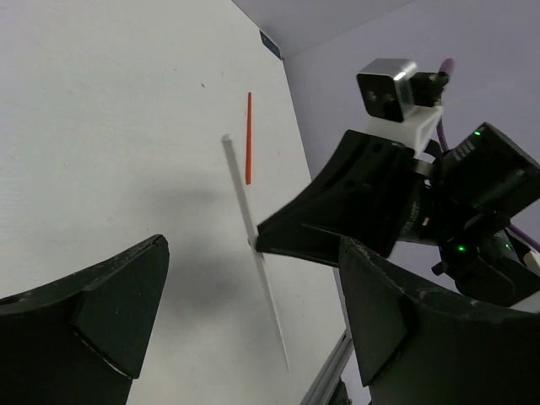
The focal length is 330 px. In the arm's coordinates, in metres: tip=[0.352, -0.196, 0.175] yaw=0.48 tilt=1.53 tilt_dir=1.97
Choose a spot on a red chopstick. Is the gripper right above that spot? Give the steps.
Red chopstick: at (248, 138)
Going straight down, the gripper lands at: (39, 296)
Offset right in the picture ≈ 0.213 m
Offset up in the picture ≈ 0.324 m
Picture right, in the arm's axes = (cos(yaw), sin(yaw)) = (cos(0.48), sin(0.48)) = (0.887, 0.462)
Picture up, in the arm's axes = (-sin(yaw), cos(yaw)) = (-0.462, 0.887)
Move = offset right * picture right + offset up * picture up = 0.213 * (0.887, 0.462) + 0.324 * (-0.462, 0.887) = (0.039, 0.386) m
Goal = tip + move = (0.352, -0.196) + (0.039, 0.386) = (0.391, 0.190) m
Distance to move = sqrt(0.039^2 + 0.386^2) = 0.388 m
Lined up (within 0.02 m)? 0.388 >= 0.02, so no
